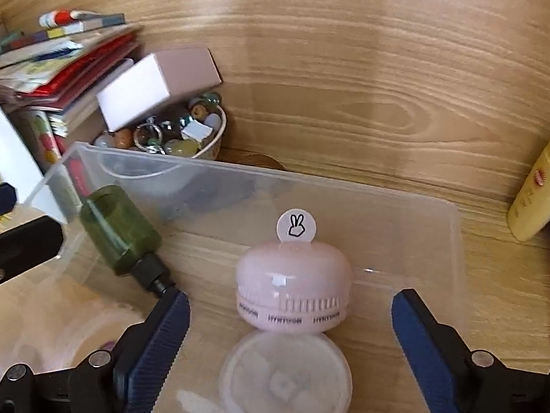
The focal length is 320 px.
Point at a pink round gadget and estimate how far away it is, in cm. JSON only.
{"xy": [294, 282], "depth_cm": 14.5}
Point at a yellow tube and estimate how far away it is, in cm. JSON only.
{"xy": [546, 185], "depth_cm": 17.7}
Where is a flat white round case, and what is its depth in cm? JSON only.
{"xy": [287, 385], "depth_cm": 13.3}
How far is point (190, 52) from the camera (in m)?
0.206
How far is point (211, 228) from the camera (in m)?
0.219
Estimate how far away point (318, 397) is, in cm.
12.9
